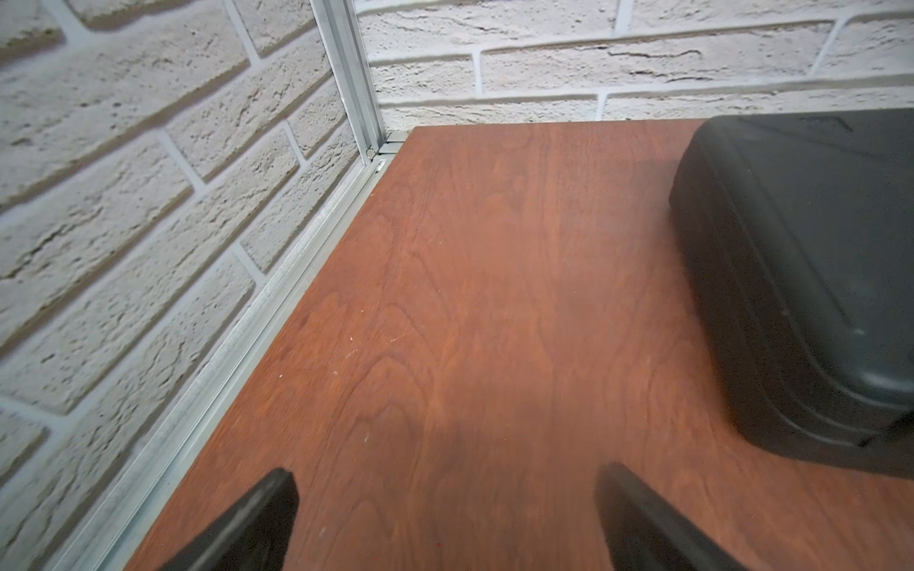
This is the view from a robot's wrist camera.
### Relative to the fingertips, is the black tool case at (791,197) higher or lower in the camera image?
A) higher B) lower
A

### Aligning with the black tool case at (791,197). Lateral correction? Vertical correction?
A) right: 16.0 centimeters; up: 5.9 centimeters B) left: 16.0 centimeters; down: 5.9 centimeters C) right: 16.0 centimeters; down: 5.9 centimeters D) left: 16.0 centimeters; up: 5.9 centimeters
A

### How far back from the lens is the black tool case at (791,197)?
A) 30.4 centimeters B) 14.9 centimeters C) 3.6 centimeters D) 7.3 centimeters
B

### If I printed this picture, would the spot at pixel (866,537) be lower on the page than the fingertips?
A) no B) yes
B

